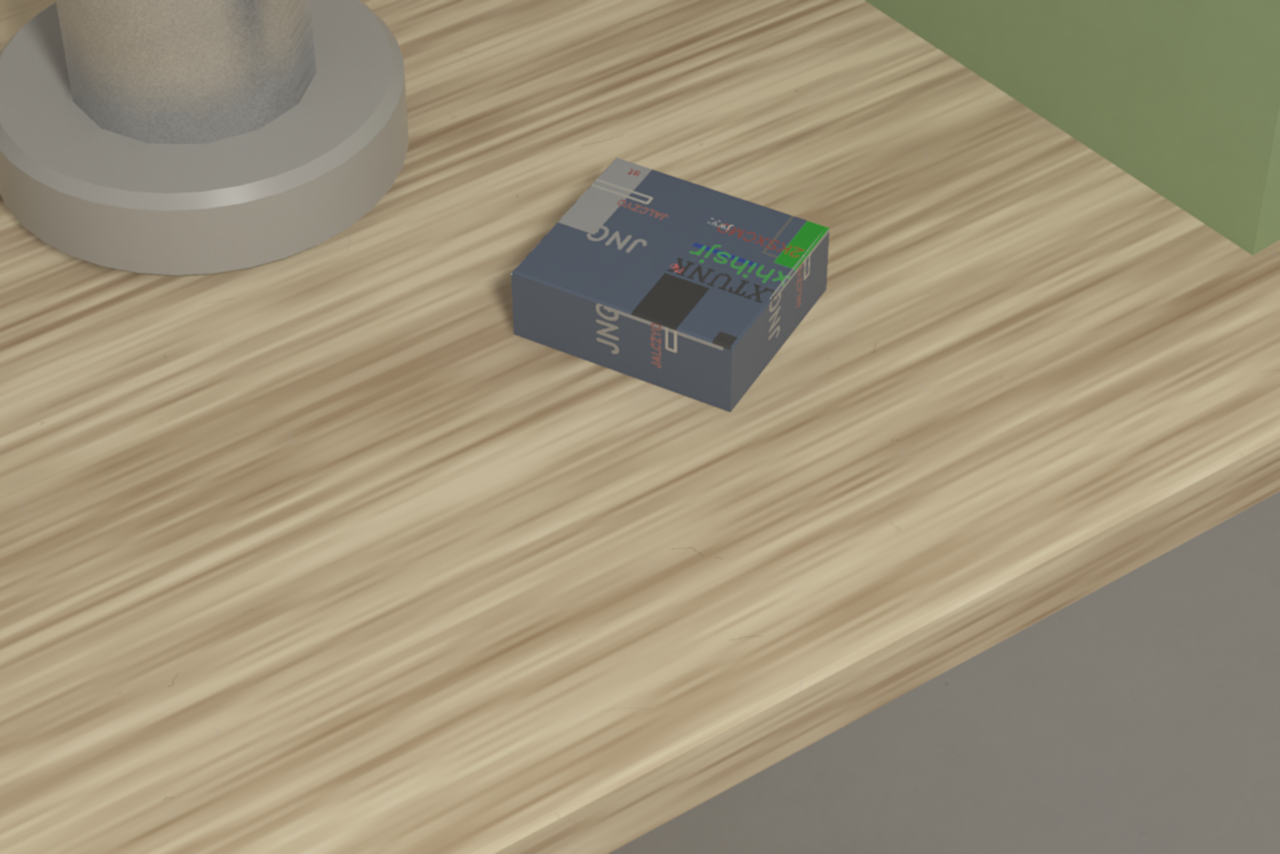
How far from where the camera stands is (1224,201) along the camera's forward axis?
0.967m

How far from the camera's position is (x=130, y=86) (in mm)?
945

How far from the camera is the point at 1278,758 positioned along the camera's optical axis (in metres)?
1.851

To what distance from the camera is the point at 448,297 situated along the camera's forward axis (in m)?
0.953

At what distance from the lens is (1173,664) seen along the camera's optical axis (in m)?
1.912

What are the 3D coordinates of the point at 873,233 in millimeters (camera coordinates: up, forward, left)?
(65, 977, -79)

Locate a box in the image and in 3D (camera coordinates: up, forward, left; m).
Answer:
[671,283], at (0.045, 0.915, -0.010)

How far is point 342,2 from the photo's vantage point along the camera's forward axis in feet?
3.342

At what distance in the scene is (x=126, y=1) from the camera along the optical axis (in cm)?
92.0

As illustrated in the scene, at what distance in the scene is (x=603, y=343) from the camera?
0.919 meters

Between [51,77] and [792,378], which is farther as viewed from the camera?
[51,77]

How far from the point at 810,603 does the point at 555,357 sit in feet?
0.442

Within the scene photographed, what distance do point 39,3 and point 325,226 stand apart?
19.0cm

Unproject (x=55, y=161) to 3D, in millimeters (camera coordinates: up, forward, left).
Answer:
(87, 951, 193)

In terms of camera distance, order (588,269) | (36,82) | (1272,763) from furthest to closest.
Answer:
(1272,763), (36,82), (588,269)

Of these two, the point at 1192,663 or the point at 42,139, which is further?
the point at 1192,663

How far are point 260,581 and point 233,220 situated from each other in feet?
0.475

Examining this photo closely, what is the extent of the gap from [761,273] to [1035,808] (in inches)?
38.23
